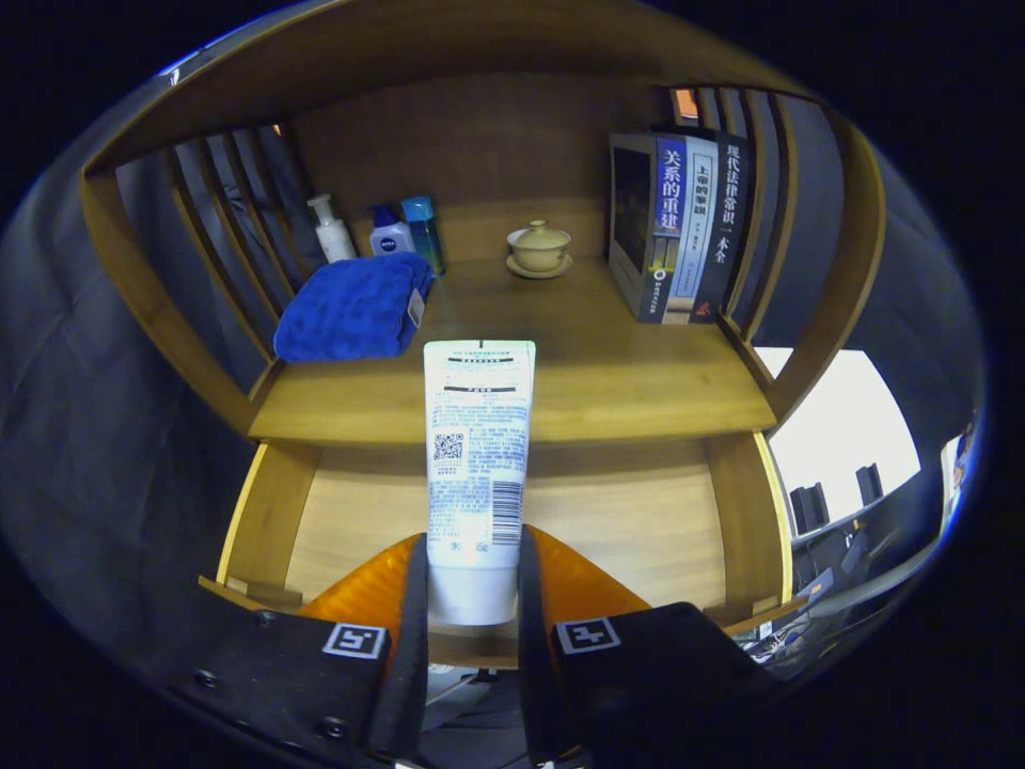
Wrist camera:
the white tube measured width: 3.4 centimeters
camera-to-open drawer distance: 32.4 centimeters
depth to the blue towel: 35.4 centimeters
